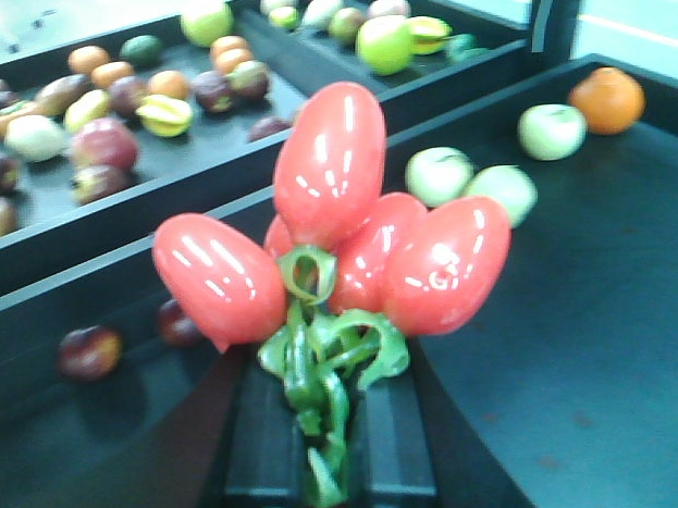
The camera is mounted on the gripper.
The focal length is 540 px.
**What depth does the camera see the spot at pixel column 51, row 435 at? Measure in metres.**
0.545 m

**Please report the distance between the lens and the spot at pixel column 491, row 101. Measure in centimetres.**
81.5 cm

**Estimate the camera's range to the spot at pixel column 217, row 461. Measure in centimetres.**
8.2 cm

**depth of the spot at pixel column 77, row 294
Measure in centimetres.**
62.6 cm

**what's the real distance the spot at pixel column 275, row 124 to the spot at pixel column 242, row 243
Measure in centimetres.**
75.7 cm

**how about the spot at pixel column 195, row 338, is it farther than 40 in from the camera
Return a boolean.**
false

